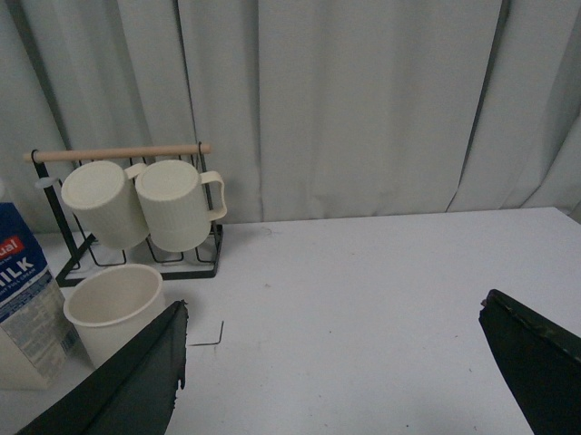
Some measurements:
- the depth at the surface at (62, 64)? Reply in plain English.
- The surface at (62, 64) lies at roughly 48.3 cm from the camera.
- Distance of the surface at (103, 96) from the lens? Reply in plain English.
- From the look of it, the surface at (103, 96) is 49.7 cm from the camera.
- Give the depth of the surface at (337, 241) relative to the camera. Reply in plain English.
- The surface at (337, 241) lies at roughly 60.9 cm from the camera.
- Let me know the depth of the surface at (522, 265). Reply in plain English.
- The surface at (522, 265) appears at a camera distance of 54.5 cm.
